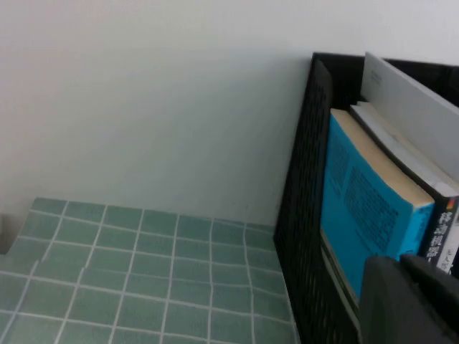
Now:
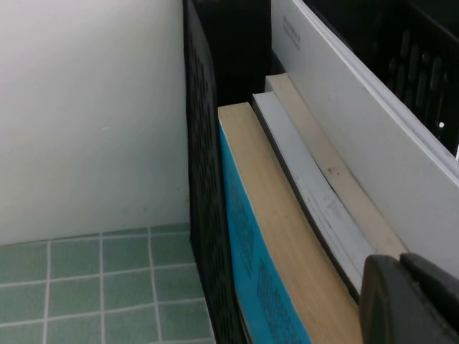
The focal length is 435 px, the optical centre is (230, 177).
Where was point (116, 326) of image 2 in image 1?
[220, 272]
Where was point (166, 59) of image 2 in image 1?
[291, 94]
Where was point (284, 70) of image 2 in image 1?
[368, 101]
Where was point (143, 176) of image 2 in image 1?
[253, 177]
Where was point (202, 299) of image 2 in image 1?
[280, 273]
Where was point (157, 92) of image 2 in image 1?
[280, 115]
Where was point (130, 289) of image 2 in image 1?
[229, 254]
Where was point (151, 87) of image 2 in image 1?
[277, 111]
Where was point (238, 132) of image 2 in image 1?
[341, 118]
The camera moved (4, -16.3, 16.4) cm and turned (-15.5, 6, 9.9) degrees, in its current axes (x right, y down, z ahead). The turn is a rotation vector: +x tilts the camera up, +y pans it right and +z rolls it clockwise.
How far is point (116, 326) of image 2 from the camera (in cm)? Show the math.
Same point in image 1: (220, 272)
Lens distortion: small
With the camera's turn undone = (220, 272) rotated by (15.5, -6, -9.9) degrees = (181, 158)
Disparity in y = 158 - 326 = -168 px
Pixels from centre = 158 - 177 = -19 px
Depth = (focal length * move down - pixels from centre * move ahead) / disparity = (435 * (-16.3) - (-19) * 16.4) / (-168) = (-7090.5 - (-311.6)) / (-168) = -6778.9 / (-168) = 40.4 cm
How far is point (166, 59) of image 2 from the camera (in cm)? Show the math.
Same point in image 1: (291, 94)
Lens distortion: small
With the camera's turn undone = (291, 94) rotated by (15.5, -6, -9.9) degrees = (221, -43)
Disparity in y = -43 - 59 = -102 px
Pixels from centre = -43 - 177 = -220 px
Depth = (focal length * move down - pixels from centre * move ahead) / disparity = (435 * (-16.3) - (-220) * 16.4) / (-102) = (-7090.5 - (-3608)) / (-102) = -3482.5 / (-102) = 34.1 cm
